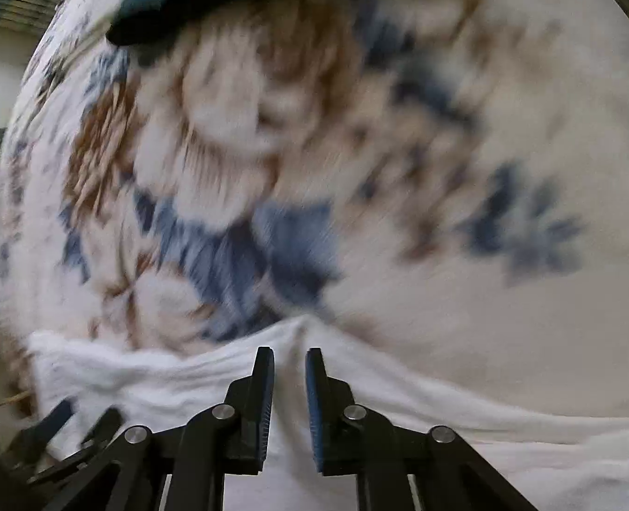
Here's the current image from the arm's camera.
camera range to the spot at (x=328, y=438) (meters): 0.065
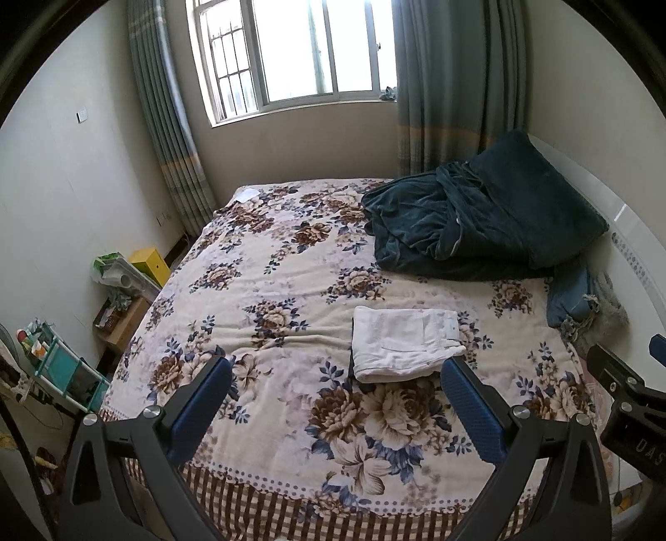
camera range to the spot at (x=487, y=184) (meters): 0.927
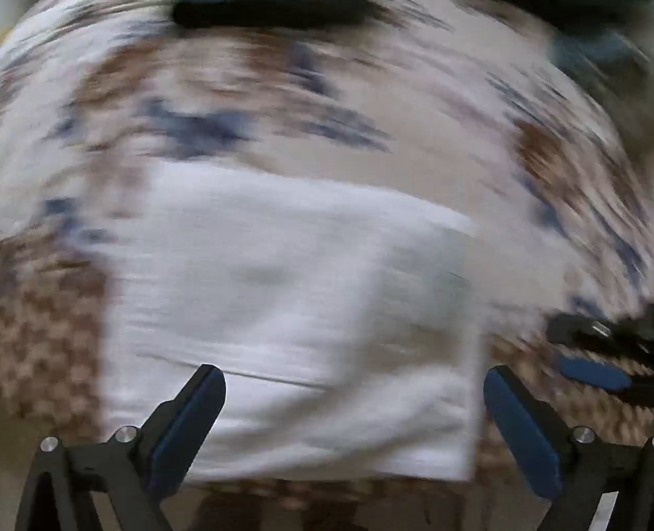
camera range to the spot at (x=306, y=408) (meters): 0.198
